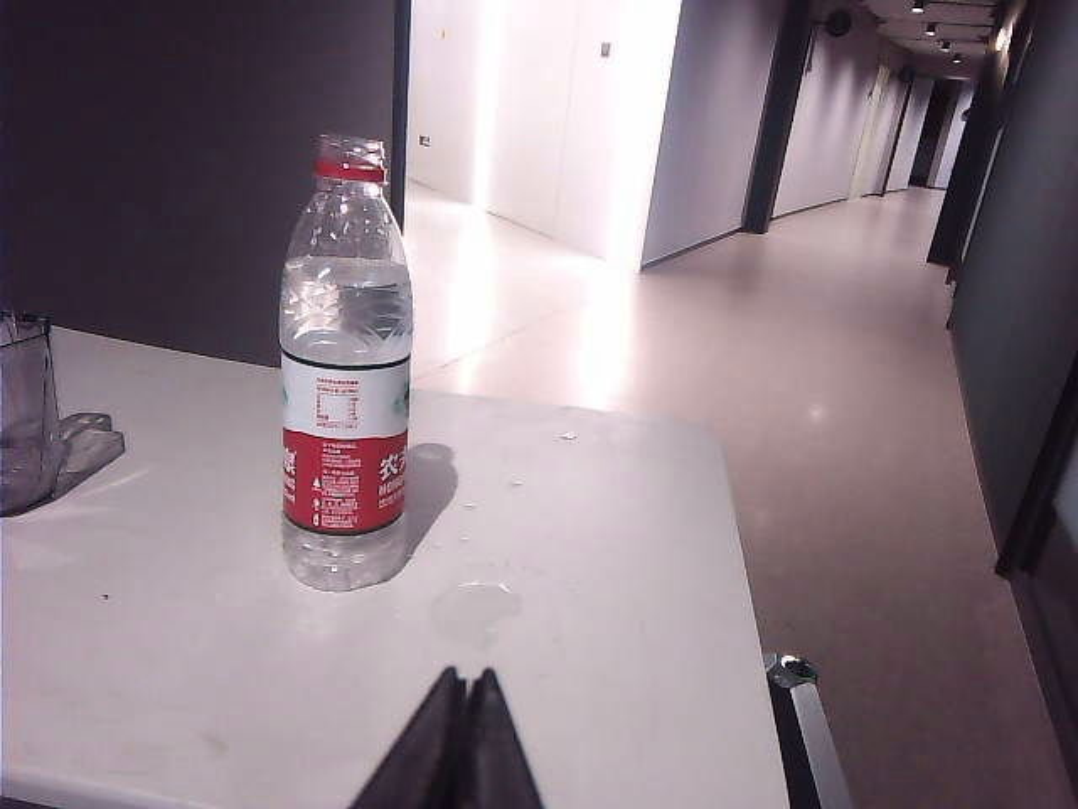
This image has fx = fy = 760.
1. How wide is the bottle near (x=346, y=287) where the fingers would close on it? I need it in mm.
Around 59 millimetres
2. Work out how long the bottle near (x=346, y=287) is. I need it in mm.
Around 226 millimetres
